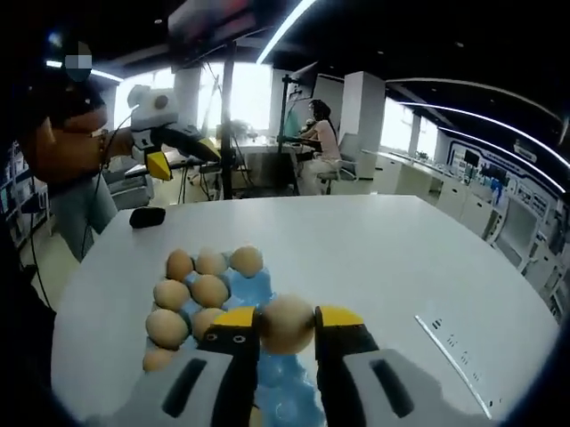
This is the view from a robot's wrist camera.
Distance, the white tabletop at column 356, row 249 to the blue egg tray at column 267, row 373 (metres)? Roughly is fine. Reply in plain English.
The segment joining the white tabletop at column 356, row 249 and the blue egg tray at column 267, row 373 has a length of 0.3 m.
depth from camera for the spot at column 264, row 110
Report lengths in metres. Roughly is fine. Reply in plain English.
From the lens, the spot at column 264, row 110 is about 3.7 m away.
please estimate depth for the spot at column 335, row 181
Report lengths in metres. Roughly is fine. Reply in plain English.
The distance between the lens and the spot at column 335, row 181 is 1.9 m.
How far would I have to move to get from the spot at column 196, row 185 to the spot at column 166, row 202 in a straight line (metres)? Roughly is fine. Reply in plain English.
The distance separating the spot at column 196, row 185 and the spot at column 166, row 202 is roughly 0.7 m.
What's the spatial distance between the spot at column 354, row 217 and the spot at column 274, row 212 (metres)? Roughly is fine. Reply in plain English.
The spot at column 354, row 217 and the spot at column 274, row 212 are 0.2 m apart.
From where this photo was taken, how far away is the spot at column 196, row 185 (metres)? Roughly is fine. Reply in plain English.
Looking through the camera, the spot at column 196, row 185 is about 2.7 m away.
which of the spot at column 354, row 217 and the blue egg tray at column 267, row 373 does the camera see from farther away
Reply in plain English.
Looking at the spot at column 354, row 217 and the blue egg tray at column 267, row 373, the one further back is the spot at column 354, row 217.
What's the camera's distance to the white tabletop at column 356, row 249 (metres)? Roughly is fine. Reply in plain English.
From the lens, the white tabletop at column 356, row 249 is about 0.3 m away.
